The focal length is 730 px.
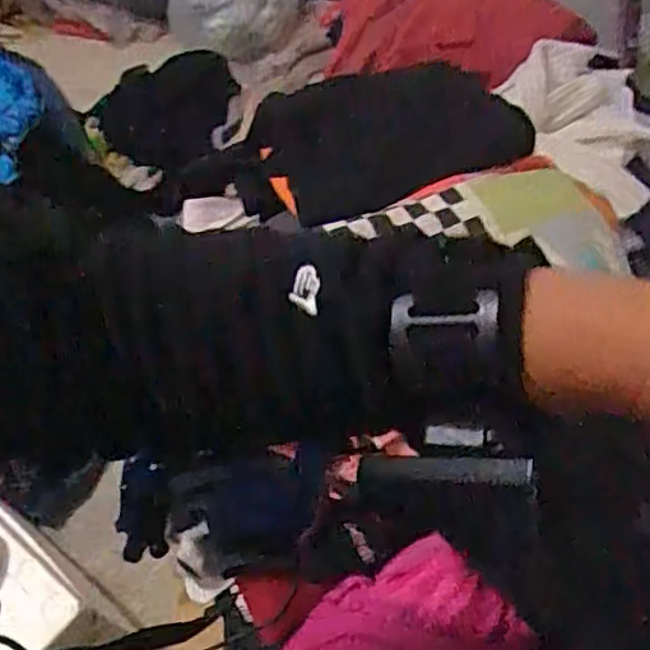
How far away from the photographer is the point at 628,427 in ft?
2.208

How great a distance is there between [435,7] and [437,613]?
1140mm

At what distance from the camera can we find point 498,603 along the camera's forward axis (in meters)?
0.672

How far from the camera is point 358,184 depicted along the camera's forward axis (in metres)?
1.030

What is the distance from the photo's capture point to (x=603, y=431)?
0.678 metres

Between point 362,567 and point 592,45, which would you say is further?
point 592,45

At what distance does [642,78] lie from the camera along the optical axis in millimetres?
1522

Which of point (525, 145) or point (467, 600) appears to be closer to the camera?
point (467, 600)

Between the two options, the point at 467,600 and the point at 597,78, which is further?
the point at 597,78

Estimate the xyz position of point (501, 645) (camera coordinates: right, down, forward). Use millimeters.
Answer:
(173, 314, 697)

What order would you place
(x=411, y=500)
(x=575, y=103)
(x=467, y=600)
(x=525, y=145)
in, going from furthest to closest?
(x=575, y=103)
(x=525, y=145)
(x=411, y=500)
(x=467, y=600)

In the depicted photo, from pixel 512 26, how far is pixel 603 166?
1.181ft

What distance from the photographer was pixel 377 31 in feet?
4.968

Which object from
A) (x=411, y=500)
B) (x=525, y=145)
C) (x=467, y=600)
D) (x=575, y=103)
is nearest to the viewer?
(x=467, y=600)

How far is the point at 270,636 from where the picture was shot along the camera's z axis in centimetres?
78.1

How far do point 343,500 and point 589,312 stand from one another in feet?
1.872

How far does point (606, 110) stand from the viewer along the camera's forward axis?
130.0 cm

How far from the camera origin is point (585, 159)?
1213mm

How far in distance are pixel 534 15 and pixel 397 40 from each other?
10.64 inches

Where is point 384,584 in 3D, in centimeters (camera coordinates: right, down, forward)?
(5.9, 25.9, 71.4)

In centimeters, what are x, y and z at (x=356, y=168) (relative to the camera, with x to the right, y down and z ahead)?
(4.3, -21.4, 101.4)

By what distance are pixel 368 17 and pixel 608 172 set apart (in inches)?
23.99

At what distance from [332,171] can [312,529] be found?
0.492 metres
